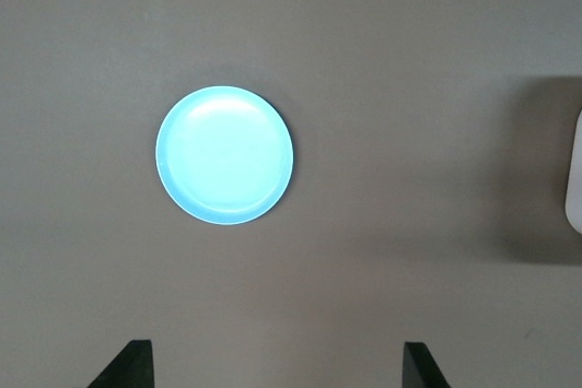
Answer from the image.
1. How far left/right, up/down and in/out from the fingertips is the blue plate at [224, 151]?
left by 3.9 inches, then up by 3.9 inches, then forward by 16.7 inches
